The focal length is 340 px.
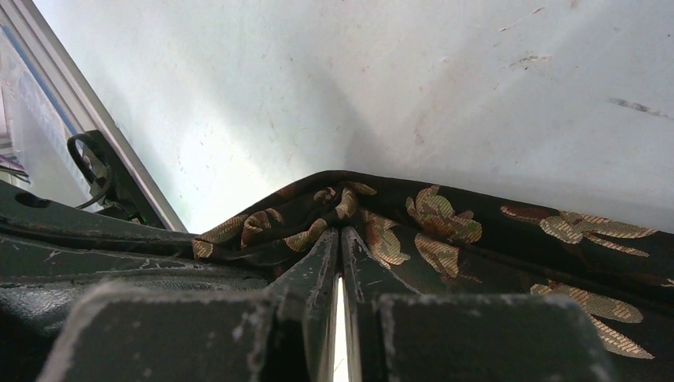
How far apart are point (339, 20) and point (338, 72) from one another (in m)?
0.020

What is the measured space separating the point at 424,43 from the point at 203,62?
0.438 feet

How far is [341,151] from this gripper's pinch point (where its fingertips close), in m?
0.038

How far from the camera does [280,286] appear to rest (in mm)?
84

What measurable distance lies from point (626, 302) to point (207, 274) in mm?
132

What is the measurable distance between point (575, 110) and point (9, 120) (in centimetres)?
64.4

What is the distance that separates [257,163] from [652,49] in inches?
6.74

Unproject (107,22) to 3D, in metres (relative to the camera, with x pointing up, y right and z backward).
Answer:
(0.122, -0.168, -0.244)

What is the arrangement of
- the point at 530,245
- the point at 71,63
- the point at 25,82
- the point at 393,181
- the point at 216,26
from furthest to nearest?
1. the point at 25,82
2. the point at 71,63
3. the point at 216,26
4. the point at 393,181
5. the point at 530,245

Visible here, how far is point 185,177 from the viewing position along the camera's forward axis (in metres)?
0.250

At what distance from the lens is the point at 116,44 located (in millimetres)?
248

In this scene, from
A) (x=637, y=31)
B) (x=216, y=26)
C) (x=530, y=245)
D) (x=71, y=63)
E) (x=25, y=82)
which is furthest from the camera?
(x=25, y=82)

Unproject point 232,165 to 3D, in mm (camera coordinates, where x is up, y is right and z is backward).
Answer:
(16, -67, -212)

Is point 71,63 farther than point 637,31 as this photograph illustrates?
Yes

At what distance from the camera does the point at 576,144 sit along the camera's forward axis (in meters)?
0.106

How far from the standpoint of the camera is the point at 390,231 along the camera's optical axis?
0.144 m

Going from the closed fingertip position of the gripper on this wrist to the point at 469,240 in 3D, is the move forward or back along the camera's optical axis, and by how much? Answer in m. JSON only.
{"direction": "back", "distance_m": 0.021}

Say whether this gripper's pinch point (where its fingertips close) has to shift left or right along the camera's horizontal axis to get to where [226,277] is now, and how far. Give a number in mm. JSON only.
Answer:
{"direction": "left", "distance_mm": 39}

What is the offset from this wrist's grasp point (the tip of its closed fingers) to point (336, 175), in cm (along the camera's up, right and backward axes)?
(2.5, -0.1, -0.7)

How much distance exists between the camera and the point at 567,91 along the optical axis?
0.339 ft

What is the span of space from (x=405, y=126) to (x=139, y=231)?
10.6cm

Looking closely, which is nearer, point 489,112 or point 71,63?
point 489,112

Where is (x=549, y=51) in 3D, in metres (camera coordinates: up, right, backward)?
(0.042, 0.064, -0.103)

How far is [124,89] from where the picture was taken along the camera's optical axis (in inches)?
10.30

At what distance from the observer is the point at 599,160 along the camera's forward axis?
104mm

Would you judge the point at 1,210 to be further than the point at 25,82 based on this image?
No

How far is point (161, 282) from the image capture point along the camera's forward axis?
108 millimetres
